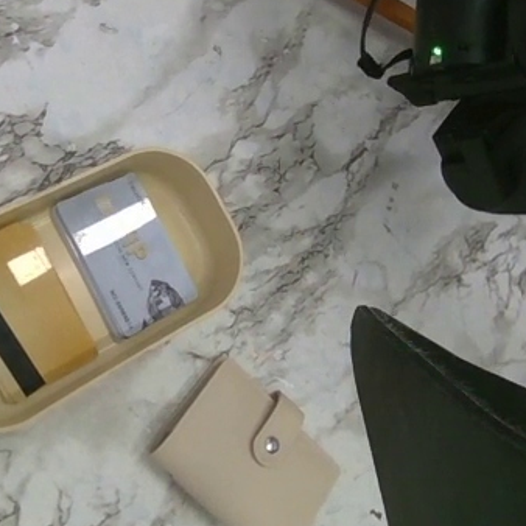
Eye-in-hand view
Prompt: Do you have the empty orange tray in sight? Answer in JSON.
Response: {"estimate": false}

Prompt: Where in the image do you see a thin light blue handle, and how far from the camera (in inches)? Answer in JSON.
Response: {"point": null, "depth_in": null}

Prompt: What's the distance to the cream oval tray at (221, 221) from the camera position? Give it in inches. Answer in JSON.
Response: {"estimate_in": 16.1}

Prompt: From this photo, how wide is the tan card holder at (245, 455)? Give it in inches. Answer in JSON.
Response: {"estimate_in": 4.1}

